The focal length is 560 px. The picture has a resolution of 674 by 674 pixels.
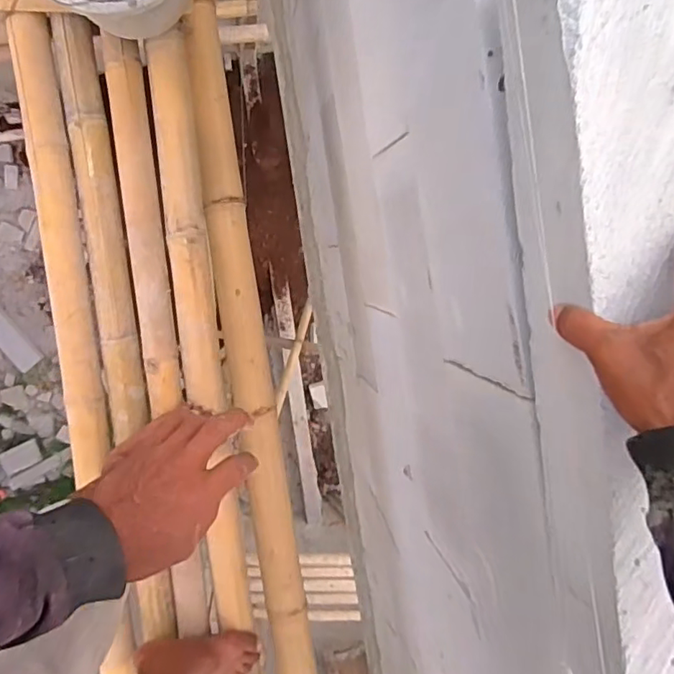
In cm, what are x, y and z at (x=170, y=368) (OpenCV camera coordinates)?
(-30.3, 5.3, 98.5)

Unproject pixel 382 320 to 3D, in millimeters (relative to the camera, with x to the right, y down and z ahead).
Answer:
(71, -32, 957)

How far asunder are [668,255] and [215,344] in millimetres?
763

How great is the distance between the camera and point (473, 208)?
0.54m

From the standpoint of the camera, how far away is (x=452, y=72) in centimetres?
52.0

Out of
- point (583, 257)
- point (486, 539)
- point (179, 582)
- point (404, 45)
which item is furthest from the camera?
point (179, 582)

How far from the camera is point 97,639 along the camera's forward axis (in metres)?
0.53

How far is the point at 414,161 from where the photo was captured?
25.85 inches

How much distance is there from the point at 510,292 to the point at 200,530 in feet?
1.06

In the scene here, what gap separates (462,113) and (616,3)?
16.7 cm

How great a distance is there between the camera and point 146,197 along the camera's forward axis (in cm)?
92.4

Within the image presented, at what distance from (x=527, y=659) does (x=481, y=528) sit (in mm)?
127

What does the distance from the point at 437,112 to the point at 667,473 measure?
15.32 inches

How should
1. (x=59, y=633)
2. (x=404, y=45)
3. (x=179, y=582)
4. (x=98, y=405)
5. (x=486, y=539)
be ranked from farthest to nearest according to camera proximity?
1. (x=179, y=582)
2. (x=98, y=405)
3. (x=486, y=539)
4. (x=404, y=45)
5. (x=59, y=633)

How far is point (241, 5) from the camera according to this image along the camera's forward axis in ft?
8.05

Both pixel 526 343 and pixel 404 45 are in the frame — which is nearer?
pixel 526 343

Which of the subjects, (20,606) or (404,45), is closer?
(20,606)

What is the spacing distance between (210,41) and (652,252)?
2.902ft

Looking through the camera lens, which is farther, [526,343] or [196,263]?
[196,263]

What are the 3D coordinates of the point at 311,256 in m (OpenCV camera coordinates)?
(-0.085, -0.250, 1.679)

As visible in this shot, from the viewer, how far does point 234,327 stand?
1.09 meters

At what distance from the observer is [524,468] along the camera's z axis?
1.796 feet

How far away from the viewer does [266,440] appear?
115.3 cm
